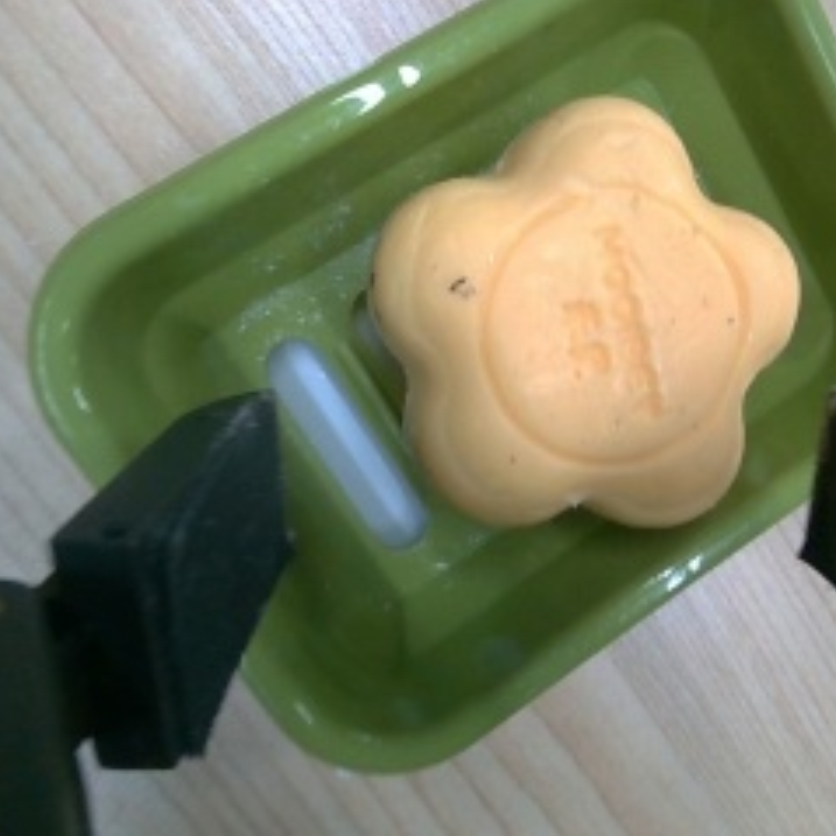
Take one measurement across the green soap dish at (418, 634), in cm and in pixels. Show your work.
Physical span: about 8.5 cm
Opposite edges: (341, 86), (698, 575)
Span in pixels = sqrt((698 - 341)^2 + (575 - 86)^2) = 605 px
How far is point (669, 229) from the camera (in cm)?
10.7
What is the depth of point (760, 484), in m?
0.119
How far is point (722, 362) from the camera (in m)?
0.109
